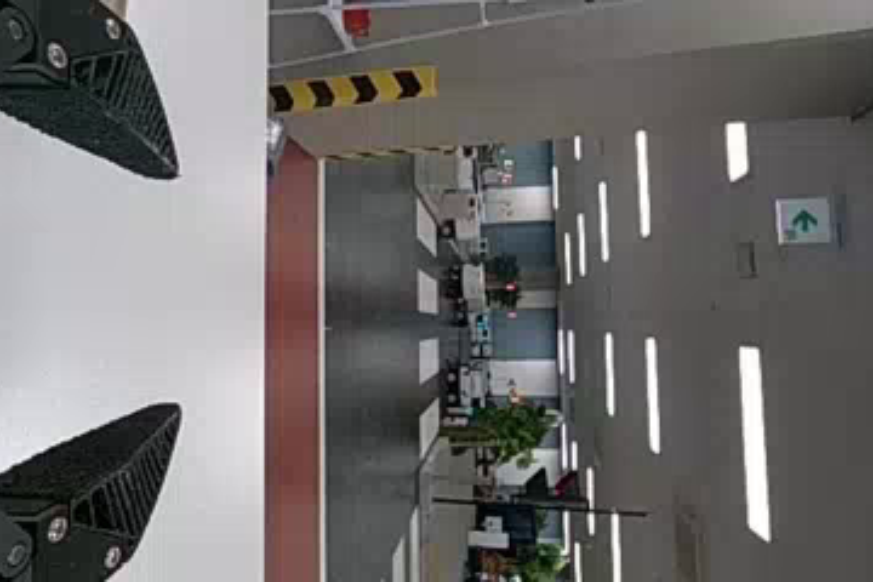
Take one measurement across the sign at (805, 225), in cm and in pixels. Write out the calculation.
True size ≈ 21.9 cm
Edge pixels: (805, 200), (805, 243)
Size in pixels = 243 - 200 = 43 px
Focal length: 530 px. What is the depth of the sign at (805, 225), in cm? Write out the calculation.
Distance = focal length * true size / size in pixels = 530 * 21.9 / 43 = 269.9 cm
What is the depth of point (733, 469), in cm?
388.2
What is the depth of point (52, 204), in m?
0.296
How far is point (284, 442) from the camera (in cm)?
271.1
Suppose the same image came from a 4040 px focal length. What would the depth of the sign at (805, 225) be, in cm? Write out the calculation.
Distance = focal length * true size / size in pixels = 4040 * 21.9 / 43 = 2057.6 cm
